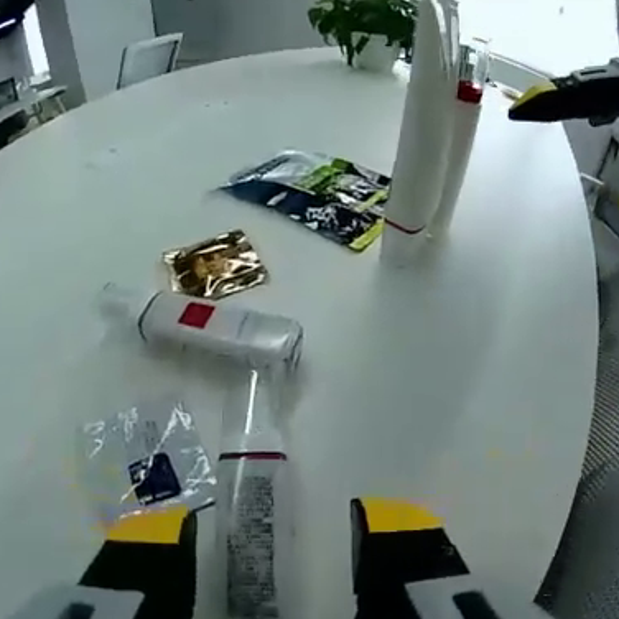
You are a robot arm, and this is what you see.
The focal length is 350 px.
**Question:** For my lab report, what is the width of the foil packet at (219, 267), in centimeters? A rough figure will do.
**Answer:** 6 cm

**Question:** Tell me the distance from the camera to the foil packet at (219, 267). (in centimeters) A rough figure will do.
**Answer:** 23 cm

